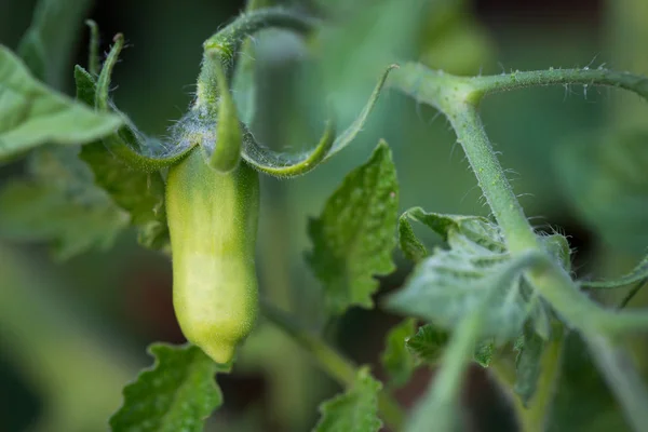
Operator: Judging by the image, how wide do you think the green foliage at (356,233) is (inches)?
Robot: Roughly 0.5 inches.
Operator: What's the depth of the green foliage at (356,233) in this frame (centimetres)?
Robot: About 20.1 centimetres.
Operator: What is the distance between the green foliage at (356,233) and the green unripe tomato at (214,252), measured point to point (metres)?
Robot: About 0.033 metres apart.
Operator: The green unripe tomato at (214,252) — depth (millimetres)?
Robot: It's 176 millimetres away.
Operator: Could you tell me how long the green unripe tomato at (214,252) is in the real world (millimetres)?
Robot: I'd put the green unripe tomato at (214,252) at 30 millimetres.
